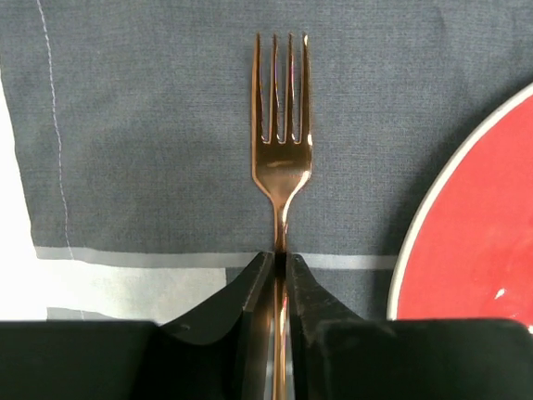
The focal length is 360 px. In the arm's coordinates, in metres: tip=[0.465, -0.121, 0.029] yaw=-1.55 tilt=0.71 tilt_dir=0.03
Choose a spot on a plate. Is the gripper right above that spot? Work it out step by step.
Plate: pixel (494, 248)
Where the gripper would land: (277, 260)
Error right in the picture ≈ 0.084 m
Error up in the picture ≈ 0.006 m
Picture right, in the arm's axes = (cos(yaw), sin(yaw)) = (cos(-1.55), sin(-1.55)) = (0.021, -1.000)
Picture up, in the arm's axes = (-sin(yaw), cos(yaw)) = (1.000, 0.021)
Move = error right × picture right + error up × picture up = 0.084 × (0.021, -1.000) + 0.006 × (1.000, 0.021) = (0.008, -0.084) m
New position = tip + move = (0.465, -0.121) + (0.008, -0.084) = (0.473, -0.205) m
Length of the move = √(0.008² + (-0.084)²) = 0.084 m
Lined up (within 0.02 m)? 0.084 ≥ 0.02, so no
